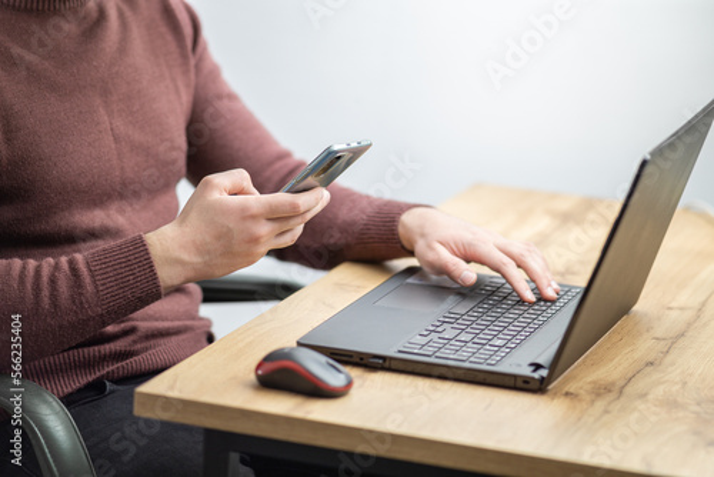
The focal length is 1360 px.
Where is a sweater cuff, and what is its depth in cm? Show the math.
Position in the image: (124, 276)
Edge pixels: (117, 242), (133, 312)
Size in the image = √((133 - 117)² + (312 - 242)²) = 72 px
Actual size ≈ 8.1 cm
Distance = focal length × actual size / size in the image = 1360 × 8.1 / 72 = 153.0 cm
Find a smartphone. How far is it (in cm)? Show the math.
Position in the image: (327, 166)
Edge pixels: (282, 192), (369, 140)
Size in the image = √((369 - 282)² + (192 - 140)²) = 101 px
Actual size ≈ 11.2 cm
Distance = focal length × actual size / size in the image = 1360 × 11.2 / 101 = 150.8 cm
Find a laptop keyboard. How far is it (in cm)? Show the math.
Position in the image: (486, 324)
Edge pixels: (399, 352), (580, 290)
Size in the image = √((580 - 399)² + (352 - 290)²) = 191 px
Actual size ≈ 21.5 cm
Distance = focal length × actual size / size in the image = 1360 × 21.5 / 191 = 153.1 cm
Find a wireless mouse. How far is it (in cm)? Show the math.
Position in the image: (303, 373)
Edge pixels: (257, 366), (352, 382)
Size in the image = √((352 - 257)² + (382 - 366)²) = 96 px
Actual size ≈ 9.6 cm
Distance = focal length × actual size / size in the image = 1360 × 9.6 / 96 = 136.0 cm
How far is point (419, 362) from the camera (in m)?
1.420
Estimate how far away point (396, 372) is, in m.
1.432
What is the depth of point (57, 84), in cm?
174.0
